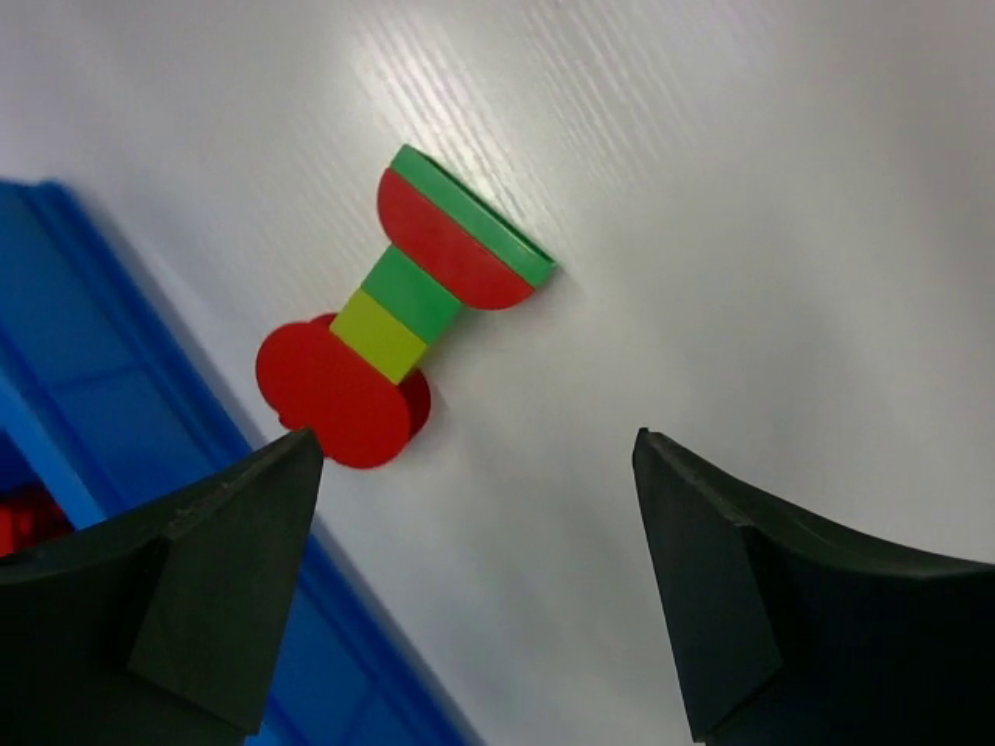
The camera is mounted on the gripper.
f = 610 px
Q: Given a maximum jaw aperture of 3.8 cm, is the green brick seen at 395,283 narrow enough to be grasped between the jaws? True or false?
A: True
Q: Can you confirm whether the yellow-green brick seen at 384,342 is narrower than 3.8 cm? True or false?
A: True
